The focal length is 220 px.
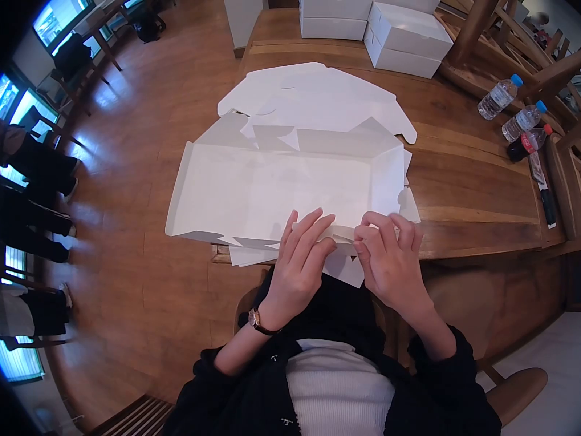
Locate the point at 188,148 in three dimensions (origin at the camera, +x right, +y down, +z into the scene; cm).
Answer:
(-17.4, -11.5, 33.5)

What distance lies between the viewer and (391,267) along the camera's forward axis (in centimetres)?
24.0

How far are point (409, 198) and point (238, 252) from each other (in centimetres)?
28.9

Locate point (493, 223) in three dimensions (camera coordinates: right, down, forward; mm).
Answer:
(414, 10, 319)

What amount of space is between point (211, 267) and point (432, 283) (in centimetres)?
100.1

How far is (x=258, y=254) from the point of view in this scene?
1.056 ft

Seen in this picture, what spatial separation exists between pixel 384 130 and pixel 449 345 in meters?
0.357

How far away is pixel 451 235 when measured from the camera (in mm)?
321

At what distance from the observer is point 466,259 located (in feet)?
2.377

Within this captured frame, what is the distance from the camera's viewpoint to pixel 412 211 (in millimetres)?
332

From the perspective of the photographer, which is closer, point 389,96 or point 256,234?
point 256,234

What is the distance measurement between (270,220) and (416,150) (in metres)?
0.299

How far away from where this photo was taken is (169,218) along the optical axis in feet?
1.024

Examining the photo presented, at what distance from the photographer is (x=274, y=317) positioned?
0.286 m

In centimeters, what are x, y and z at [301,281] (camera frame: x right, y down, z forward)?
(1.1, 7.1, 24.7)

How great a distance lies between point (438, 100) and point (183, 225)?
0.598 metres

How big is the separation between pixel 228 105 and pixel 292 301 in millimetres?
370

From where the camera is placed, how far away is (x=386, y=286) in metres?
0.245

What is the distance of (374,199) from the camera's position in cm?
32.7
